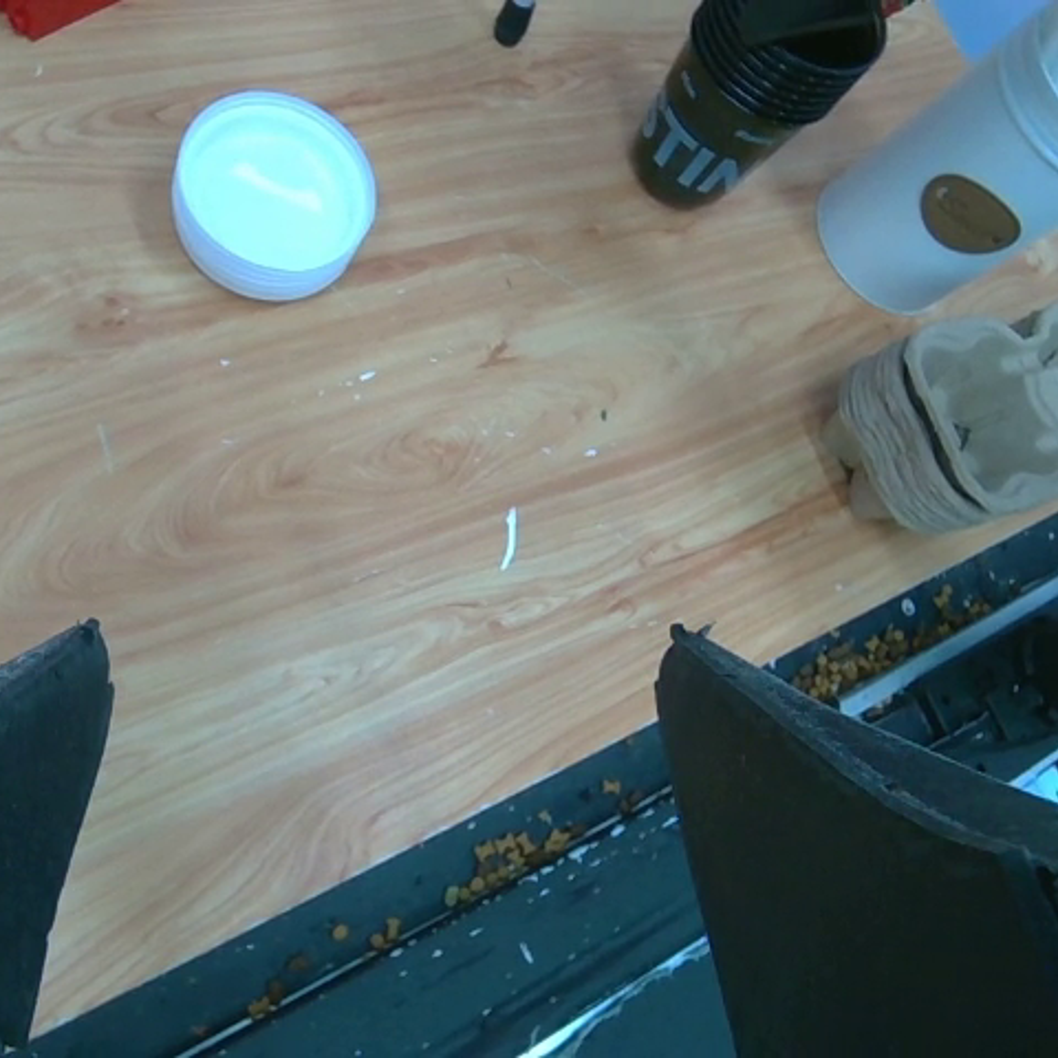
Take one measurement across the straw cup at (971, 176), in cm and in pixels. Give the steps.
Physical size ≈ 9.3 cm
Edge pixels: (922, 116), (1027, 243)
Size in the image = √((1027 − 922)² + (243 − 116)²) = 165 px
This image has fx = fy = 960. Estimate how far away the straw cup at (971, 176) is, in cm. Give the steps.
Distance = focal length × physical size ÷ size in the image = 960 × 9.3 ÷ 165 = 54.1 cm
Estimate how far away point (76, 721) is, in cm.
13.2
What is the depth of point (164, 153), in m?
0.473
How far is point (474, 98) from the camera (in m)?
0.550
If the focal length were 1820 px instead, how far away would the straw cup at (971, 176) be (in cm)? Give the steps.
Distance = focal length × physical size ÷ size in the image = 1820 × 9.3 ÷ 165 = 102.6 cm
